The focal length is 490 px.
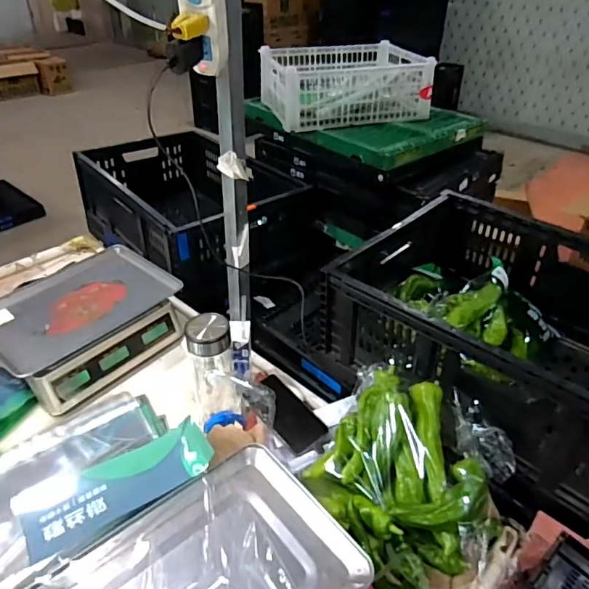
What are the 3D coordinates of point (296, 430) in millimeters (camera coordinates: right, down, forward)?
(4, 208, 758)

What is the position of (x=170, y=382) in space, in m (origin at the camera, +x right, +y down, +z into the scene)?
(-0.240, 0.169, 0.955)

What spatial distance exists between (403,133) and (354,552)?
972 mm

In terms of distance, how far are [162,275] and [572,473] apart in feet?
2.517

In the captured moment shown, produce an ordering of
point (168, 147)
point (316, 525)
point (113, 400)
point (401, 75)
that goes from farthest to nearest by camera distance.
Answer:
1. point (168, 147)
2. point (401, 75)
3. point (113, 400)
4. point (316, 525)

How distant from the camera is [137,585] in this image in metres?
0.554

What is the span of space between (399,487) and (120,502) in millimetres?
359

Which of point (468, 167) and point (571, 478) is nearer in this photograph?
point (571, 478)

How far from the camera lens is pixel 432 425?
0.661 meters

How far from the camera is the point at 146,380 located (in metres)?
0.946

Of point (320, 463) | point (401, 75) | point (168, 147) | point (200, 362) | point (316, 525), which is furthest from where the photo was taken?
point (168, 147)

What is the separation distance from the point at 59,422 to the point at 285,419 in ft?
1.322

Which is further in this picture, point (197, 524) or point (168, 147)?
point (168, 147)

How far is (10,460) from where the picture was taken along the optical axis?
796 mm

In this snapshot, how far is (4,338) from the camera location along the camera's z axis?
0.862 meters

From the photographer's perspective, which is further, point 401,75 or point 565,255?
point 401,75

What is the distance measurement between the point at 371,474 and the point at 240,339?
310mm

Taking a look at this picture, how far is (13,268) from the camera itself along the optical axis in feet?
3.939

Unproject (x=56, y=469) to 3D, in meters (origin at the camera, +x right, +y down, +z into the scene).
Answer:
(-0.381, 0.279, 0.798)

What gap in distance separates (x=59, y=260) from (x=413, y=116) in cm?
98.6

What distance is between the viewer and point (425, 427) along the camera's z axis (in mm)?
664

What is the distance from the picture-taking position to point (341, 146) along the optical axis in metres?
1.150

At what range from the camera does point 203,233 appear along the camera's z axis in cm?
107.5
